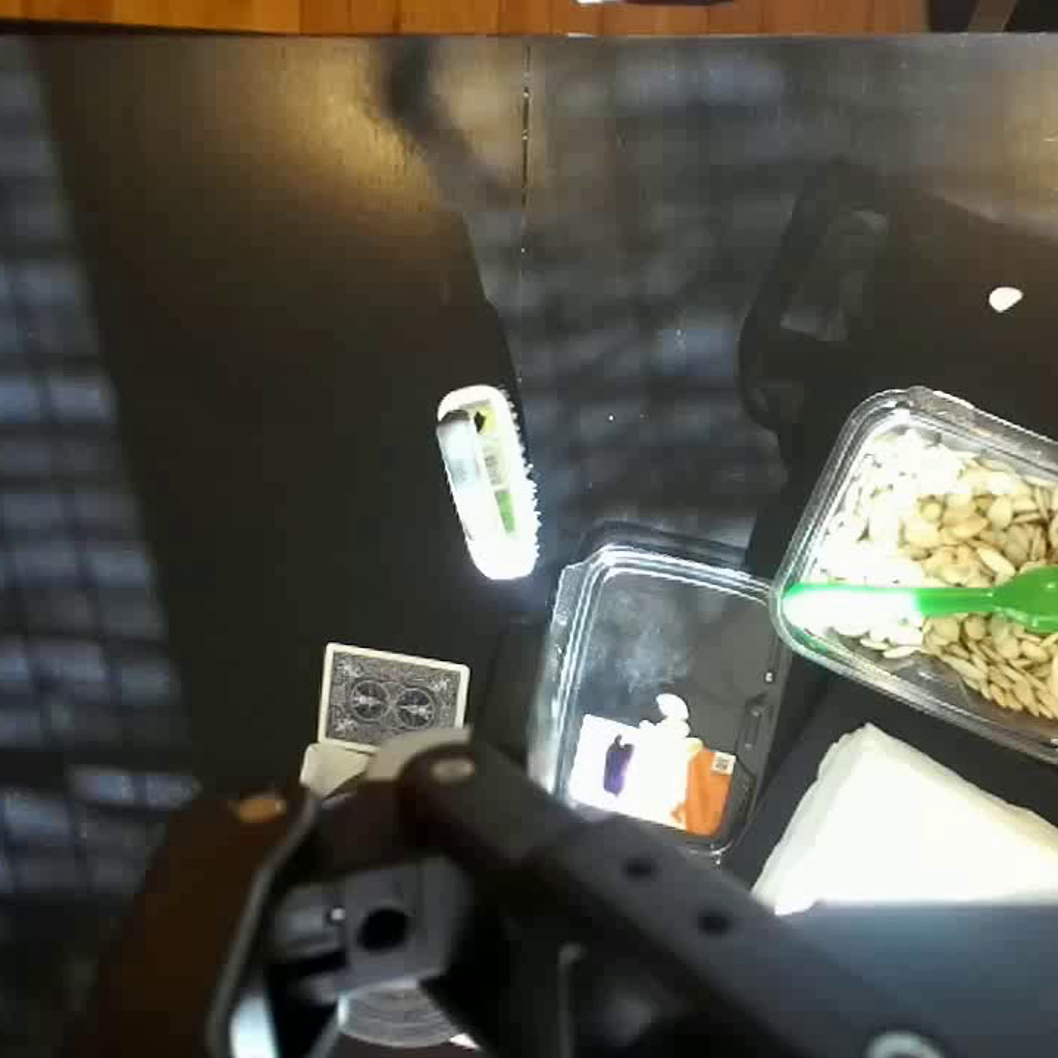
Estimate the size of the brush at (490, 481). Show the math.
Actual size ≈ 10.3 cm
Edge pixels: (467, 386), (515, 579)
Size in the image = √((515 - 467)² + (579 - 386)²) = 199 px
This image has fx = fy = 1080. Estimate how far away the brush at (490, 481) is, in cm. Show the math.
Depth = focal length × actual size / size in the image = 1080 × 10.3 / 199 = 55.9 cm
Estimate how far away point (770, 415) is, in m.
0.59
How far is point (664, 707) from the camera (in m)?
0.61
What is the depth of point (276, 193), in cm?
62.2
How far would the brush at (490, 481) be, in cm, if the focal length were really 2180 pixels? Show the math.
Depth = focal length × actual size / size in the image = 2180 × 10.3 / 199 = 112.8 cm
